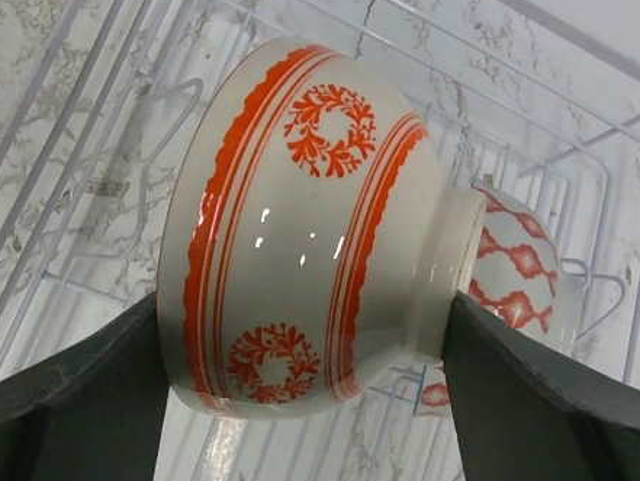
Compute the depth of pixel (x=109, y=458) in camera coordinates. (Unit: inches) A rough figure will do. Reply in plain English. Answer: The distance from the camera to pixel (x=109, y=458) is 4 in.
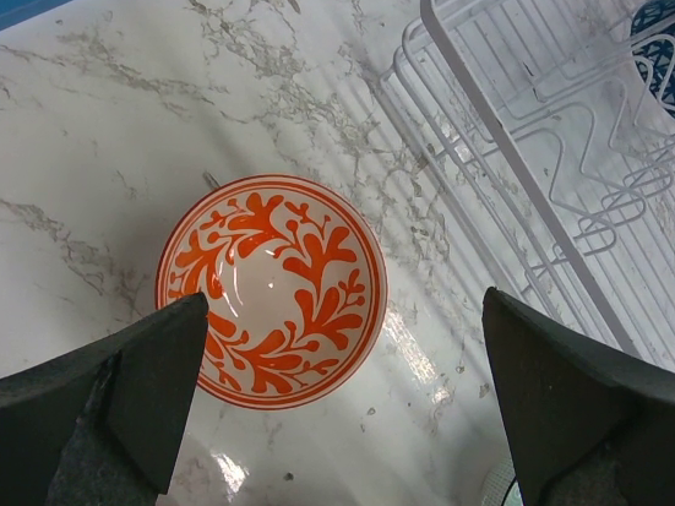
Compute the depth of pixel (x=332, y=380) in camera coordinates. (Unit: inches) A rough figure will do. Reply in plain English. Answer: The distance from the camera to pixel (x=332, y=380) is 10 in.
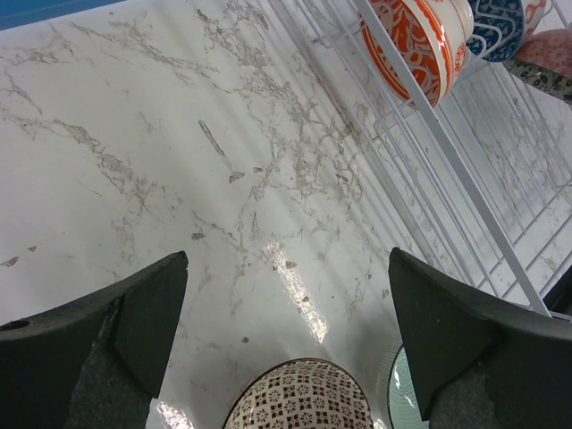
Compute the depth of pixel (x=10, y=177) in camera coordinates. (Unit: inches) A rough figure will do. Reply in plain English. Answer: The distance from the camera to pixel (x=10, y=177) is 10 in.
